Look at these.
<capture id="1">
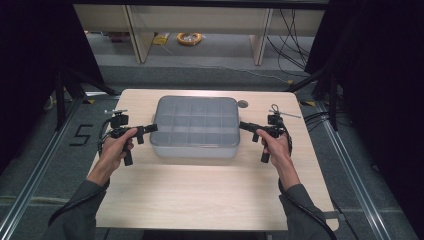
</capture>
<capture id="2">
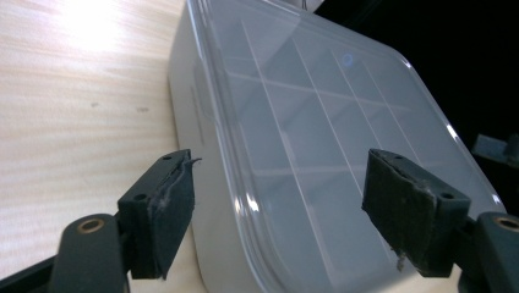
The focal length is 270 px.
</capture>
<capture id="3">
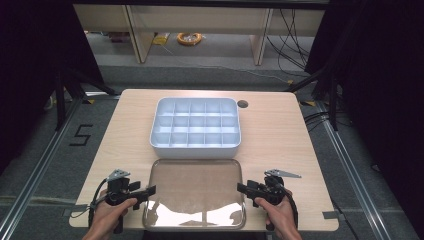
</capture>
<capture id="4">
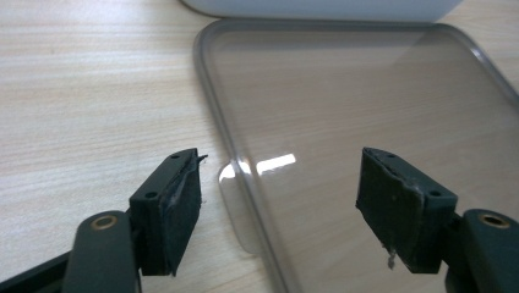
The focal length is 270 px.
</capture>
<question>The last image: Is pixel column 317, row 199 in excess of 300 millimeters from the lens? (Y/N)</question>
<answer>N</answer>
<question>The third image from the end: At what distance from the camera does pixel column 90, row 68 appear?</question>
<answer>206 millimeters</answer>
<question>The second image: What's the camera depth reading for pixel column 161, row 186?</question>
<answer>72 millimeters</answer>
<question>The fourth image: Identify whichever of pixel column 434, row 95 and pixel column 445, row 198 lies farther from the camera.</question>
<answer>Pixel column 434, row 95</answer>
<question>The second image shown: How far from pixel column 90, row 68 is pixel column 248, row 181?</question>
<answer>168 millimeters</answer>
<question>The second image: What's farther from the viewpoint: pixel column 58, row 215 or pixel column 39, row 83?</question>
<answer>Pixel column 39, row 83</answer>
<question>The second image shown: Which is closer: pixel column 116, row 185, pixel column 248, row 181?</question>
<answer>Pixel column 248, row 181</answer>
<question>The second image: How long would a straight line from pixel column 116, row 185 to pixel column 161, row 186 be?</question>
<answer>123 millimeters</answer>
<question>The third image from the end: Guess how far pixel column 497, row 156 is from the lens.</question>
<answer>315 millimeters</answer>
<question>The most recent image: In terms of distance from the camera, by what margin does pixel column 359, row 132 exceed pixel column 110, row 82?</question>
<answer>46 millimeters</answer>
